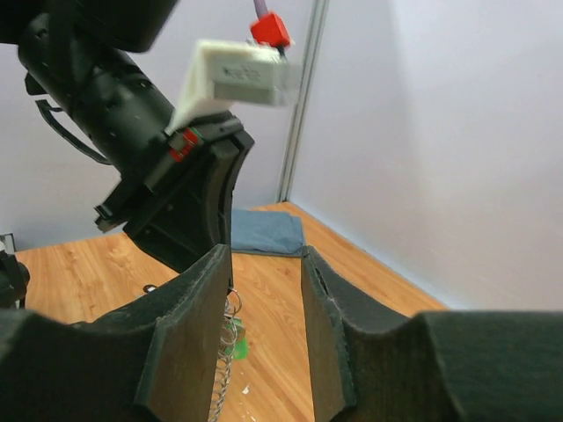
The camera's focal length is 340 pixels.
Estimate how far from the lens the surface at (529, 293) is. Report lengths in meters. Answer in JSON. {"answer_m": 0.638}
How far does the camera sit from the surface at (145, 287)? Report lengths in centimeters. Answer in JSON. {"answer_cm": 63.6}
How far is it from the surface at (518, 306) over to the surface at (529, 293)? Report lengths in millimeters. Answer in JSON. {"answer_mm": 35}
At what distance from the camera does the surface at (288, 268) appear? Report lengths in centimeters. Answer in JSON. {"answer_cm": 77.0}
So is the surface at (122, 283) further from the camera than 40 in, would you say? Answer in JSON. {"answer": false}
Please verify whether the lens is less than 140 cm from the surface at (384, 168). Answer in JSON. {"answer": true}
